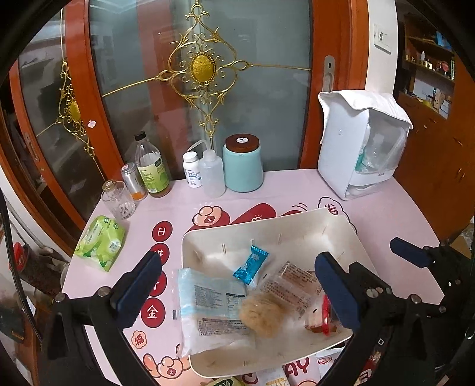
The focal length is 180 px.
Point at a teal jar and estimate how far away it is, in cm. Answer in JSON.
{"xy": [242, 163], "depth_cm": 44.1}
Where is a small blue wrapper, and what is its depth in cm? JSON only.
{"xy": [251, 262], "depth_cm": 33.6}
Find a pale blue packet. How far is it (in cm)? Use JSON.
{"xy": [208, 300], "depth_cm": 22.6}
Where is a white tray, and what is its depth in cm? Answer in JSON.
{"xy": [297, 225], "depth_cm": 35.2}
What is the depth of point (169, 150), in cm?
52.6
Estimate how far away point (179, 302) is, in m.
0.201
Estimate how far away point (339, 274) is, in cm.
7.8
